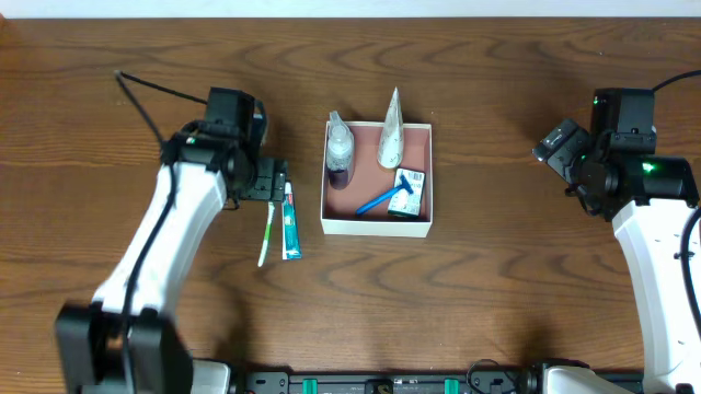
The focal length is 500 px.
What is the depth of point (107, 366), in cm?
45.0
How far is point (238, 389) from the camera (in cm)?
72.1
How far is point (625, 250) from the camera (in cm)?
49.6
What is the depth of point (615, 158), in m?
0.511
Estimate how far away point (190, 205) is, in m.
0.505
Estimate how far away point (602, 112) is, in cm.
56.8
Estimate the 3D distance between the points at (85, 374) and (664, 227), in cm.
53.1
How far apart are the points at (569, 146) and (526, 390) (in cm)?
34.7
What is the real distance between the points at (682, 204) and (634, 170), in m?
0.052
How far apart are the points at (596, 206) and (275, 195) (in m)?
0.451
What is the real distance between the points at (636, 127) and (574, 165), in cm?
11.8
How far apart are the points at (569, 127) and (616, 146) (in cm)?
14.9
